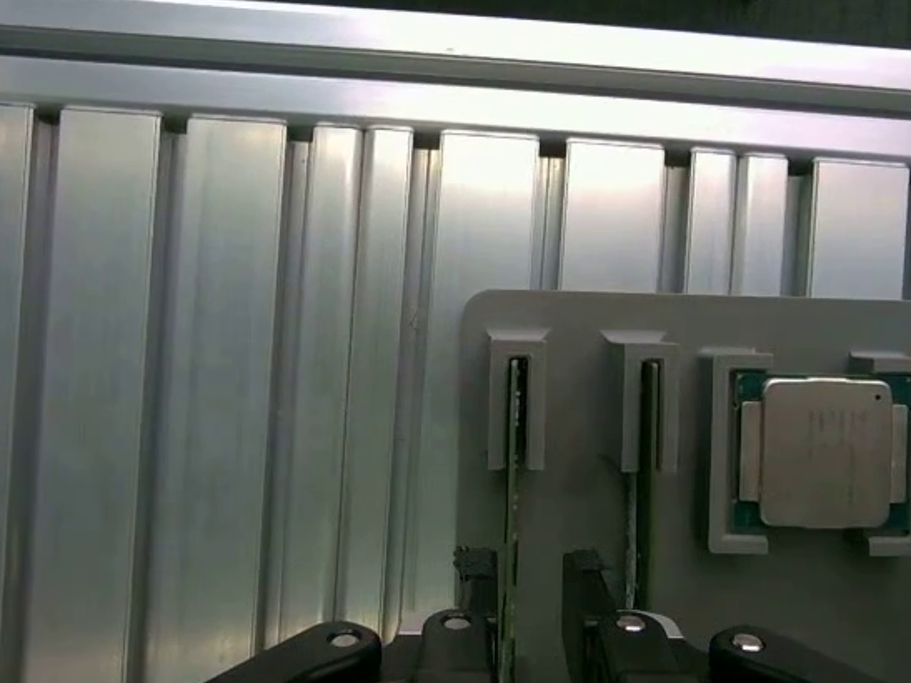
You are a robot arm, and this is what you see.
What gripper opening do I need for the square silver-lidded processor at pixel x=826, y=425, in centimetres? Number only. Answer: 3.8
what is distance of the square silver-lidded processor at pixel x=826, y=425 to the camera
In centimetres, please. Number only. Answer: 18.7
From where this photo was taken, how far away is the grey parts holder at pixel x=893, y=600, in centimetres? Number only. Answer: 20.0
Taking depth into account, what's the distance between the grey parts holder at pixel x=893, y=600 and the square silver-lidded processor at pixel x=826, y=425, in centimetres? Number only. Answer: 6.4
